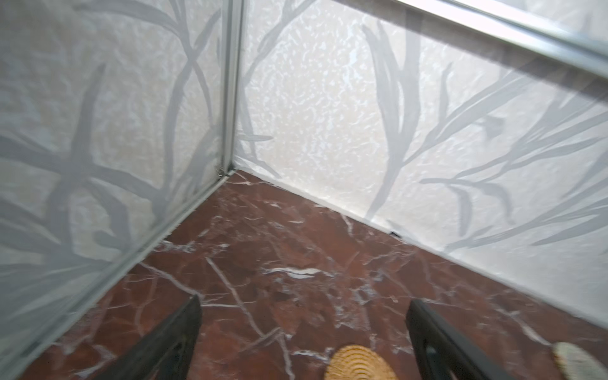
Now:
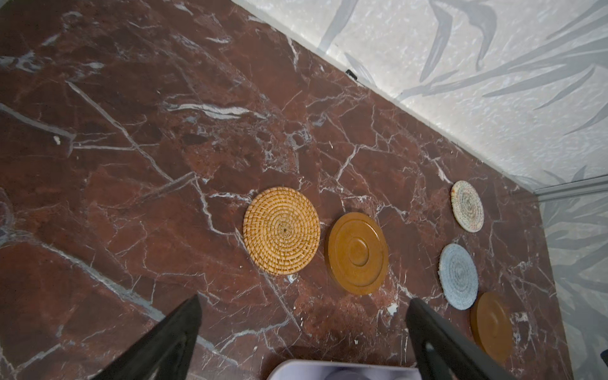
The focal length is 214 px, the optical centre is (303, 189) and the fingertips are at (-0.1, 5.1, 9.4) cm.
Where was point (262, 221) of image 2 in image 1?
out of view
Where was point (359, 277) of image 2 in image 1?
out of view
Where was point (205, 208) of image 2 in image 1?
[288, 367]
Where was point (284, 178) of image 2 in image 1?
[356, 335]
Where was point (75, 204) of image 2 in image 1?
[192, 357]
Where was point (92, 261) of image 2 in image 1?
out of view
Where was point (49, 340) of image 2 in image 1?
out of view
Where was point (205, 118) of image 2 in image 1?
[288, 278]
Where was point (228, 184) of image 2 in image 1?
[307, 340]
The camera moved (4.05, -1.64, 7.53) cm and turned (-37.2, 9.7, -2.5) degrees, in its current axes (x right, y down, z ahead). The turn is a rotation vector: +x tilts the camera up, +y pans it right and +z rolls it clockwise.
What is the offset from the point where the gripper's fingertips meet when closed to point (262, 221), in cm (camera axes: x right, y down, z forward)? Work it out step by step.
Same point in image 1: out of view, so can't triangulate
Depth ~ 27.0 cm
Right of the camera ~ -5.1 cm
Down from the camera ~ 3.8 cm
From the fingertips = (right, down, depth) - fingertips = (-5.1, 3.8, 27.0) - (-0.1, 5.1, 9.4) = (-5.0, -1.3, 17.6) cm
Between the fingers? no
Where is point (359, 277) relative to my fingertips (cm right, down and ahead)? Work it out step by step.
Same point in image 1: out of view, so can't triangulate
Depth ~ 30.6 cm
Right of the camera ~ 8.1 cm
Down from the camera ~ 11.8 cm
From the fingertips = (right, down, depth) - fingertips = (8.1, 11.8, 30.6) - (-0.1, 5.1, 9.4) = (8.2, 6.7, 21.2) cm
Between the fingers? no
